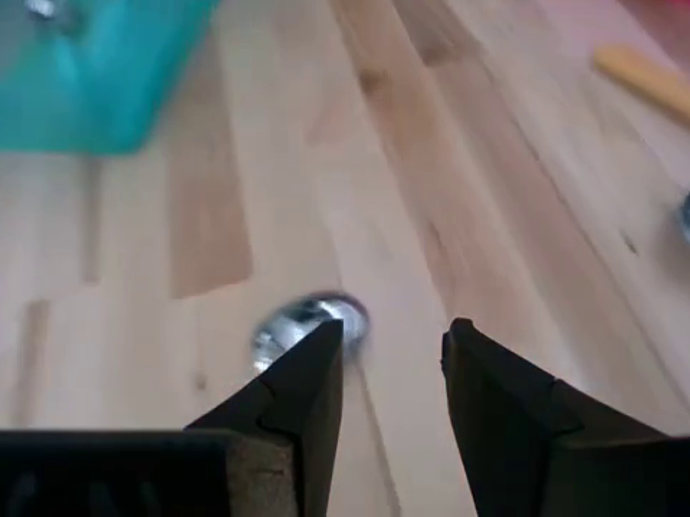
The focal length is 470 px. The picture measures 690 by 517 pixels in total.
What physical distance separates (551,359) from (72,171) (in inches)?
12.76

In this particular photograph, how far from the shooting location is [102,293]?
26.4cm

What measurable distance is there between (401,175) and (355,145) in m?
0.039

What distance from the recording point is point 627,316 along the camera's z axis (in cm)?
20.4

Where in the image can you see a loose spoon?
[301, 323]

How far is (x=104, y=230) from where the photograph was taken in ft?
0.948

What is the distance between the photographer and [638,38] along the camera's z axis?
0.290 m

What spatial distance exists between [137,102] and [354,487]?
27.5cm

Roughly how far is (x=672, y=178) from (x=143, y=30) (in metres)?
0.345

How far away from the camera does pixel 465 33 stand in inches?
12.73

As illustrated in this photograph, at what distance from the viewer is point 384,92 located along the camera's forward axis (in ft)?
1.008

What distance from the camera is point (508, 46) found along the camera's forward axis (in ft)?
1.011

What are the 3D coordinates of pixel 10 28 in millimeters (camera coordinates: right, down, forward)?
(-293, -202, 407)

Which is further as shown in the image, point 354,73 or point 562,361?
point 354,73

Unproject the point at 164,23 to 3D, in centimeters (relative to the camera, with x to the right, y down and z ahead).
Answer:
(-13.2, -17.2, 34.1)

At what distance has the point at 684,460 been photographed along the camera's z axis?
39 millimetres

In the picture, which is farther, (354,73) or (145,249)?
(354,73)

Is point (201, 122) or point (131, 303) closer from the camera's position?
point (131, 303)
